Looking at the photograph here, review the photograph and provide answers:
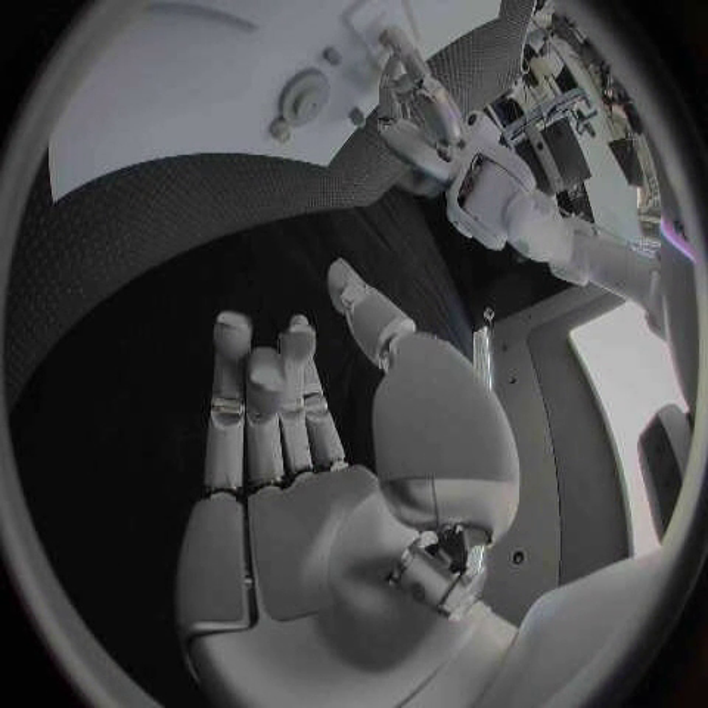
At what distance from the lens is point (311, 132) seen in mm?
210

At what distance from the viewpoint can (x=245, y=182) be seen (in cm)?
21.6

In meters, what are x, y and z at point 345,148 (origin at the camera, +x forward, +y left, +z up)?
(0.299, 0.005, 0.308)

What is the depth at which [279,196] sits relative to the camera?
30.8 cm

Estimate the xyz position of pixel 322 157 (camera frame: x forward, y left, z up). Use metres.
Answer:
(0.277, 0.045, 0.269)

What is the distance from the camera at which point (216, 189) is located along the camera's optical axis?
0.185 meters

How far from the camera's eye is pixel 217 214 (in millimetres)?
224

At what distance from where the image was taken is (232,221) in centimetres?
26.5

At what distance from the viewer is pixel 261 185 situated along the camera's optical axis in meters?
0.245

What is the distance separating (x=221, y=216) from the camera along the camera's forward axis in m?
0.234

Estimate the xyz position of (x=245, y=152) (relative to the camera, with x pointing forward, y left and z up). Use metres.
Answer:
(0.169, 0.121, 0.188)

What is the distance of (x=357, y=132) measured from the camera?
0.272m
